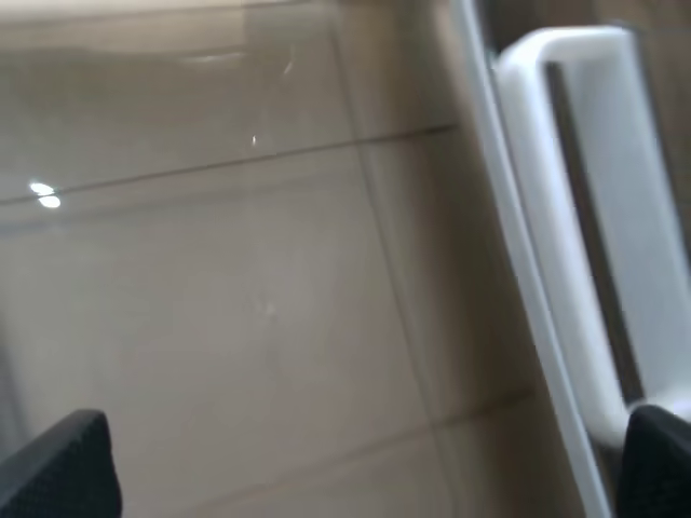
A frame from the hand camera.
The z-distance from the camera to the point at [218, 171] is 27.8 cm.
Of the point at [16, 258] and the point at [314, 177], the more remote from the camera is the point at [314, 177].
distance from the point at [283, 201] to the point at [129, 383] is roughly 9.8 cm
The point at [314, 177] and the point at [16, 258] sit about 12.3 cm from each other.
Comparing how far the point at [419, 424] and the point at [129, 383] are from the camera, the farther is the point at [419, 424].
